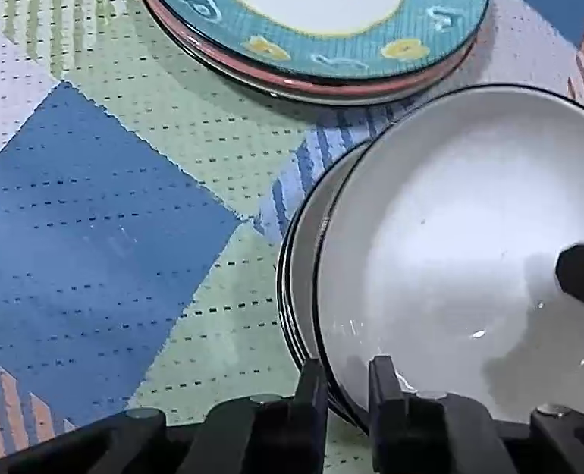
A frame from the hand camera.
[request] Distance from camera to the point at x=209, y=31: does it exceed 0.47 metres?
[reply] no
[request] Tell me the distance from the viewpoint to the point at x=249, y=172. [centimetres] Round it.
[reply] It's about 27 centimetres away.
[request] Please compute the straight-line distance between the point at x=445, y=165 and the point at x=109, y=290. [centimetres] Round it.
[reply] It comes to 15 centimetres.
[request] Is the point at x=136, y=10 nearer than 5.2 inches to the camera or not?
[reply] no
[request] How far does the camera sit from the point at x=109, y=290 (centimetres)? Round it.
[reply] 24 centimetres.
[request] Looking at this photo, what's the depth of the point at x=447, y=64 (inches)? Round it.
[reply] About 10 inches.
